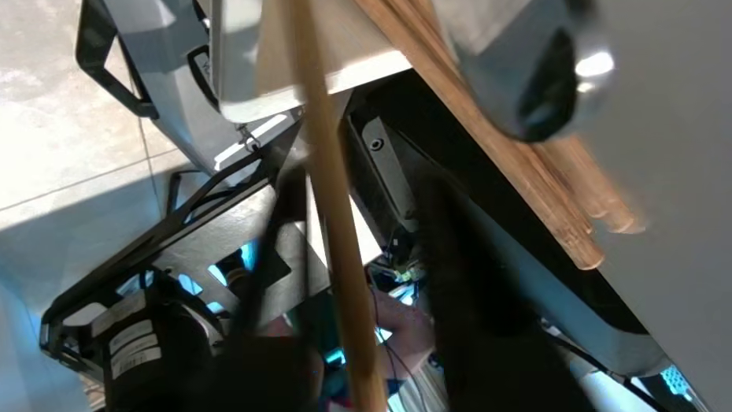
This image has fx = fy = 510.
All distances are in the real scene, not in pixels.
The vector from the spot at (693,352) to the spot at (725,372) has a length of 0.8 centimetres.
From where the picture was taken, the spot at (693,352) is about 15.7 centimetres away.
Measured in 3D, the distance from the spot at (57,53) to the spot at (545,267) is 79.5 centimetres.
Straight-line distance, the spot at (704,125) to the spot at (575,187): 3.5 centimetres.
